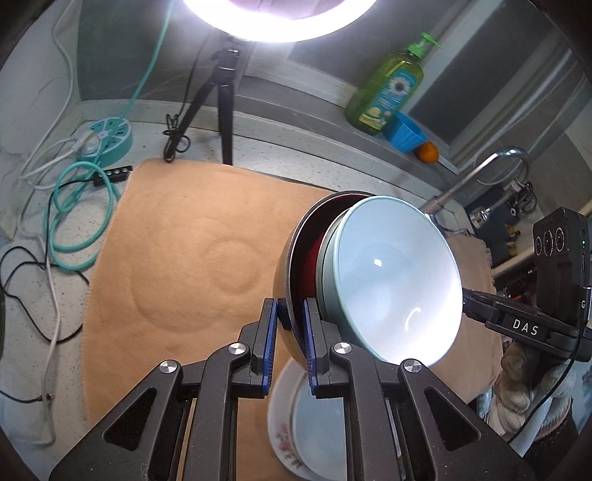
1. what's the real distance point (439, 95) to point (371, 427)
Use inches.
28.2in
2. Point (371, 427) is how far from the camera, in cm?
4.2cm
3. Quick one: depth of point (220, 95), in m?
0.235m
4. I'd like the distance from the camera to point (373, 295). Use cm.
13.5cm
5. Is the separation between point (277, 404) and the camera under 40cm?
Yes
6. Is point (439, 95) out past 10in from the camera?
Yes
